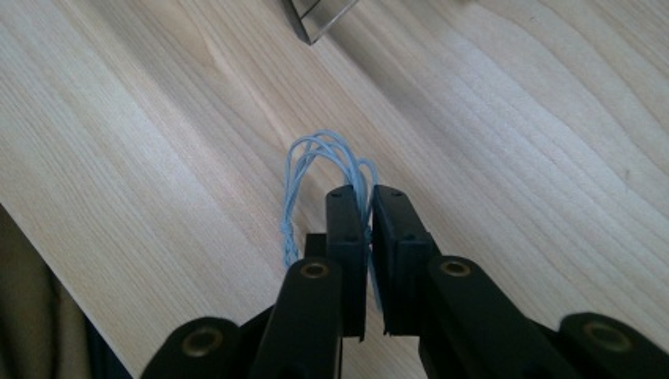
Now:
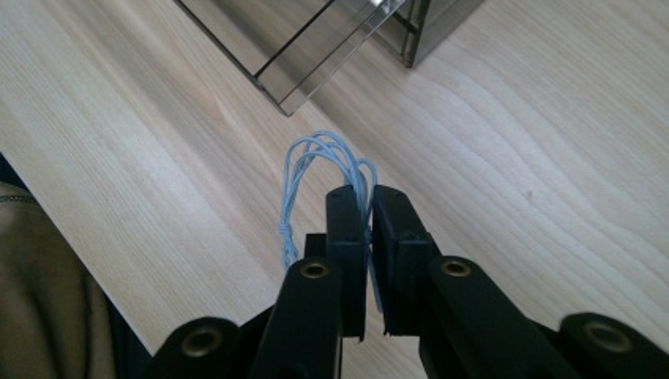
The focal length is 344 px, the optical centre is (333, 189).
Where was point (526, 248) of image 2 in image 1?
[617, 245]
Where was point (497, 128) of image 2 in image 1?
[587, 82]
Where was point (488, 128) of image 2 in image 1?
[573, 82]
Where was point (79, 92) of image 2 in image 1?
[22, 24]
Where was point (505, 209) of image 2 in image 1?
[592, 192]
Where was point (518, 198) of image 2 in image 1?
[610, 178]
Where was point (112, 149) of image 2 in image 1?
[69, 102]
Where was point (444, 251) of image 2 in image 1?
[506, 247]
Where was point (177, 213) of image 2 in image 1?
[155, 189]
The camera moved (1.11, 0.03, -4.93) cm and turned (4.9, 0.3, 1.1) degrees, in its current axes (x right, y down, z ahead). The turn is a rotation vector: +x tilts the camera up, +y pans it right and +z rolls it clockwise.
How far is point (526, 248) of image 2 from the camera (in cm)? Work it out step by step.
In image 1: (617, 245)
Lens distortion: small
Without the rotation = (617, 245) rotated by (-4.9, -0.3, -1.1) degrees = (620, 270)
Parallax in x = 620 − 526 = 94 px
Pixels from centre = 620 − 333 = 287 px
Depth = (focal length × move right − pixels from centre × move ahead) ÷ parallax = (344 × 1.11 − 287 × (-4.93)) ÷ 94 = (381.84 − (-1414.91)) ÷ 94 = 1796.75 ÷ 94 = 19.1 cm
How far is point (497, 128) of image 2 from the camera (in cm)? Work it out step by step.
In image 1: (587, 82)
Lens distortion: small
Without the rotation = (587, 82) rotated by (-4.9, -0.3, -1.1) degrees = (577, 109)
Parallax in x = 577 − 497 = 80 px
Pixels from centre = 577 − 333 = 244 px
Depth = (focal length × move right − pixels from centre × move ahead) ÷ parallax = (344 × 1.11 − 244 × (-4.93)) ÷ 80 = (381.84 − (-1202.92)) ÷ 80 = 1584.76 ÷ 80 = 19.8 cm
